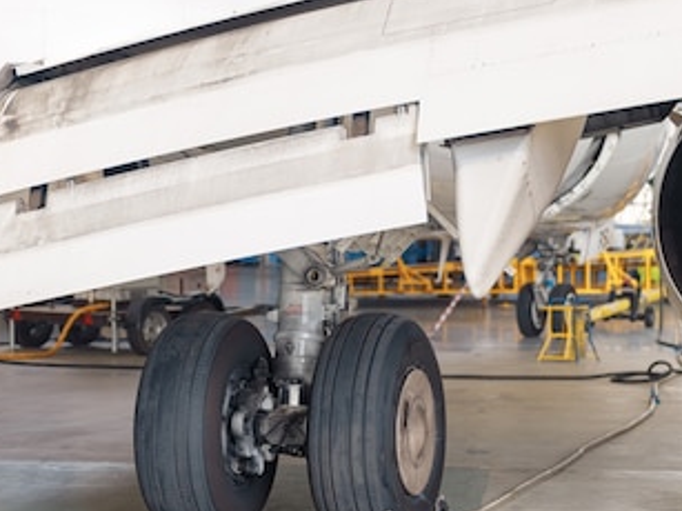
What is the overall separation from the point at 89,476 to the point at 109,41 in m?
3.05

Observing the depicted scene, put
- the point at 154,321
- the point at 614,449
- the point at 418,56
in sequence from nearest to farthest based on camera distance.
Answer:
the point at 418,56, the point at 614,449, the point at 154,321

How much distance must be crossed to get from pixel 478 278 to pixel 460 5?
2.73 ft

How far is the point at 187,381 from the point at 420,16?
2266mm

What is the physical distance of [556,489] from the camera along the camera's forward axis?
8.01 meters

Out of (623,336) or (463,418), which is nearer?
(463,418)

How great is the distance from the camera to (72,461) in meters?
9.03

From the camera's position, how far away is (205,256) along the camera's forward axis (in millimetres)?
5162

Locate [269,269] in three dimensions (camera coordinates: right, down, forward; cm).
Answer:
(-148, 30, 3510)

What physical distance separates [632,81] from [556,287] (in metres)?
12.5

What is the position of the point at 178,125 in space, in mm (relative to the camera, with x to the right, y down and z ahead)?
(-499, -400, 5166)

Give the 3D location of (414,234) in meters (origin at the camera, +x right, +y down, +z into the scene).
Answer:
(0.35, -0.10, 7.97)

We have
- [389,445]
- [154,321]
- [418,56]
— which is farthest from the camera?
[154,321]

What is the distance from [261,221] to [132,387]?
7.94 metres

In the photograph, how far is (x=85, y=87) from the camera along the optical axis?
5393 millimetres

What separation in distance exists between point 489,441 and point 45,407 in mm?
3369

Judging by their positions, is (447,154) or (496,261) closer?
(496,261)

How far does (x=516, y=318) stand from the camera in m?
19.6

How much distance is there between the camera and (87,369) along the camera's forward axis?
47.4 feet

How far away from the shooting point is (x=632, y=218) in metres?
22.2

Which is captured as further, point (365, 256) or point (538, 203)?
point (365, 256)

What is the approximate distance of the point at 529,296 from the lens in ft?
59.2

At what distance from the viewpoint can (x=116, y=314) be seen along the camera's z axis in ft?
54.0
